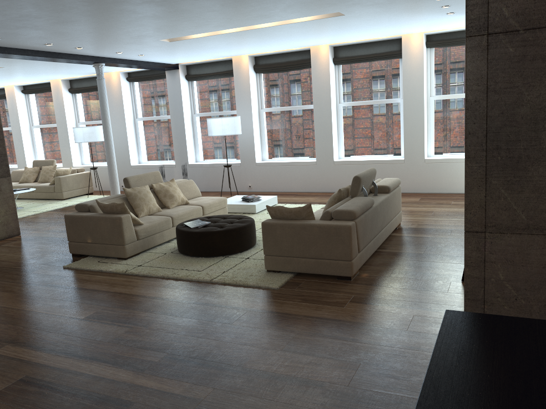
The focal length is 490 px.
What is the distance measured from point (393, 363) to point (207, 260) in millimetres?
3159

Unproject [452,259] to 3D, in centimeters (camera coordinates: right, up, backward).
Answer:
(200, -61, -547)

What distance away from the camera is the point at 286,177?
10.8 metres

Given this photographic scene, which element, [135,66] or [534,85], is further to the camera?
[135,66]

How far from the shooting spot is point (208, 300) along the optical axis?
472cm

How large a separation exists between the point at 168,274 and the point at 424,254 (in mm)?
2953

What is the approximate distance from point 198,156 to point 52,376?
897cm

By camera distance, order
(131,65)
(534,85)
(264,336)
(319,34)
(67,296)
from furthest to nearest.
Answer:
1. (131,65)
2. (319,34)
3. (67,296)
4. (264,336)
5. (534,85)

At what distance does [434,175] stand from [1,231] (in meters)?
7.72

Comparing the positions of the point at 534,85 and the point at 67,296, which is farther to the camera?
the point at 67,296

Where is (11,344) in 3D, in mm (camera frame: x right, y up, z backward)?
(-2152, -1152, -4051)

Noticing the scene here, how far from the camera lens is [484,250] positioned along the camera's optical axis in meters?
2.63

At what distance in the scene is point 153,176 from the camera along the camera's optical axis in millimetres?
7810

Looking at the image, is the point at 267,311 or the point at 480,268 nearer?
the point at 480,268

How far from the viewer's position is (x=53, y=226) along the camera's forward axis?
887 centimetres

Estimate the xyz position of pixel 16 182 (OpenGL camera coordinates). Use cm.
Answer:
(-680, 58, -1308)

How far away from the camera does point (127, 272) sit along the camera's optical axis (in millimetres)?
5739

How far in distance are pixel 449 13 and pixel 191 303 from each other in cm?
561

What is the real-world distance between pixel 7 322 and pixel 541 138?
14.9 feet

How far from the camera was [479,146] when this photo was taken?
8.34ft

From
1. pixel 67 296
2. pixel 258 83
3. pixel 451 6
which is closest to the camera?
pixel 67 296

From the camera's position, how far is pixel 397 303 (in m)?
4.33

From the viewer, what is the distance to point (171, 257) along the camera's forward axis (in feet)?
20.5
